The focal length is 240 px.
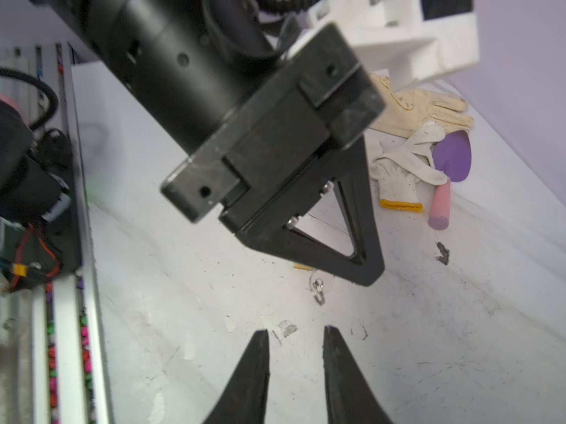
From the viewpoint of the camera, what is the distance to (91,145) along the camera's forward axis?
0.365m

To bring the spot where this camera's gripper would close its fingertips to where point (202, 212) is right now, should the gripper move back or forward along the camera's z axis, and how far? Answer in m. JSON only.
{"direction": "back", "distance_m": 0.029}

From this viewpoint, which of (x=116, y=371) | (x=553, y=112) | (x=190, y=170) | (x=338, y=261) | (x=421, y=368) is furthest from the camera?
(x=553, y=112)

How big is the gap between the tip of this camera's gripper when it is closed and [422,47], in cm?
12.8

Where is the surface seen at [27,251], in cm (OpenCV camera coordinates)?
(-29.0, 4.2, 28.6)

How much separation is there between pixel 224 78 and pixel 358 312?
296 millimetres

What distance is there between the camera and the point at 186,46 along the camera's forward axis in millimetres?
76

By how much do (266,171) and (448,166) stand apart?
452 mm

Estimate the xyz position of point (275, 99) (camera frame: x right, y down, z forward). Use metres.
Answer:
(-0.002, -0.028, 0.063)

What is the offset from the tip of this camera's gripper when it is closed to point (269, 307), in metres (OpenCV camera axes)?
(-0.020, 0.061, 0.199)

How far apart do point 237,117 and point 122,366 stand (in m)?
0.305

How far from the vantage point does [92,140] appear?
36.8 centimetres

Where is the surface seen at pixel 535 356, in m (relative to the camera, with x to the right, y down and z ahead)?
(0.325, 0.174, 0.295)

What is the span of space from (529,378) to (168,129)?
1.494 feet

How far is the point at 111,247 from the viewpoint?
308 mm

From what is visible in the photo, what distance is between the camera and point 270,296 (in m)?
0.299

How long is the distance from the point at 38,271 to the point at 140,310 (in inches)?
4.49

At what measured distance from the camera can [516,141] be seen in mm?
448

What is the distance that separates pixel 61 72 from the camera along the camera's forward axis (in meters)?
0.423

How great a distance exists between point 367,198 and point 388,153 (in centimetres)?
31.8

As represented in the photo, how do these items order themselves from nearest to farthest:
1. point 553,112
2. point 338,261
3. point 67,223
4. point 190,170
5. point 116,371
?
point 190,170 < point 338,261 < point 116,371 < point 67,223 < point 553,112

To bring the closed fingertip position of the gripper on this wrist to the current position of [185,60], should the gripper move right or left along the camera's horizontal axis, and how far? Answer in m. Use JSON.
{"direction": "left", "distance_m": 0.035}

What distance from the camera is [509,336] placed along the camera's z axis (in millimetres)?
302

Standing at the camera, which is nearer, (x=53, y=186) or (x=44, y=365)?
(x=44, y=365)

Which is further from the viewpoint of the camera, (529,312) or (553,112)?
(553,112)

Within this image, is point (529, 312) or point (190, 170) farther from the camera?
point (529, 312)

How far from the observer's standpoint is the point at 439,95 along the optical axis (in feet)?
1.519
